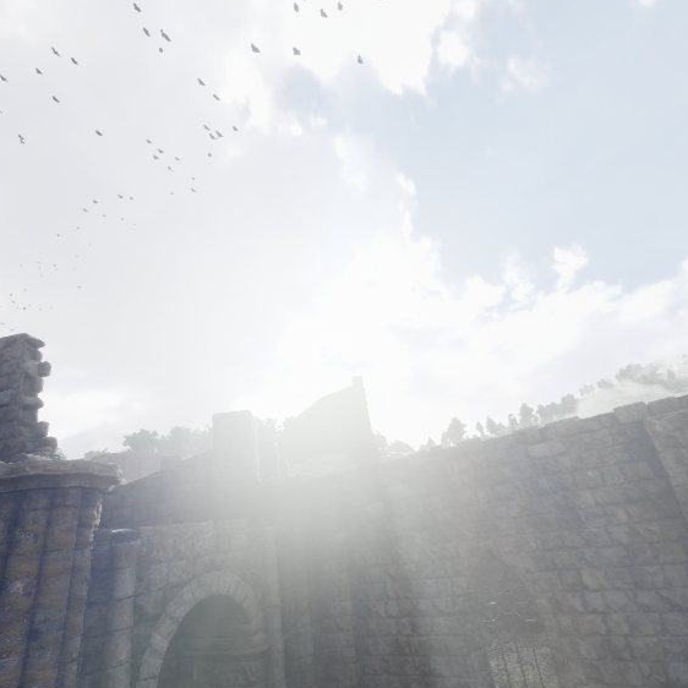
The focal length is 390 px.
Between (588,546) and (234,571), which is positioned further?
(234,571)

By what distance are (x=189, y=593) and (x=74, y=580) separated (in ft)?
9.12

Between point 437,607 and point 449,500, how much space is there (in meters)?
2.67

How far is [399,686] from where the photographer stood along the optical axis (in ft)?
33.3

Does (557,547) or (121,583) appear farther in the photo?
(557,547)

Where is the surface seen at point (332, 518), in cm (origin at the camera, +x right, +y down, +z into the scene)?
(-37, 552, 1233)

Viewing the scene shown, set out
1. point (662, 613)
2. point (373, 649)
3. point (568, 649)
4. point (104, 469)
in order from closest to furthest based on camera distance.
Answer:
point (104, 469) → point (662, 613) → point (568, 649) → point (373, 649)

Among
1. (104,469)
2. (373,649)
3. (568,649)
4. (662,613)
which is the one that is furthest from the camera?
(373,649)

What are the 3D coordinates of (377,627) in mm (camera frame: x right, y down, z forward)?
(931, 7887, 10892)

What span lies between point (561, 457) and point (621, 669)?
167 inches

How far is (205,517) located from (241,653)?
4.18 meters

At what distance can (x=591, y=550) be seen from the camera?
9.01 meters

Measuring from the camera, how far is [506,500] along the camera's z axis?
10221 mm

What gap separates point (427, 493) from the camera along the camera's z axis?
1130 centimetres

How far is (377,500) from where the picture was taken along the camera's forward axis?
1205 cm

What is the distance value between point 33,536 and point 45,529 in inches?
7.5

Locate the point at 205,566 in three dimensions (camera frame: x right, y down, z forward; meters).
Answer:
(-3.30, 5.30, 9.30)

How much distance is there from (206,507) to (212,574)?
3894mm

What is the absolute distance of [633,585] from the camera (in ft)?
27.8

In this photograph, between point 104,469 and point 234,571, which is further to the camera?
point 234,571

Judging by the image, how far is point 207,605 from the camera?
10.1m

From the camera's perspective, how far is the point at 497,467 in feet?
34.5

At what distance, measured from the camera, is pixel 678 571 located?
8209mm
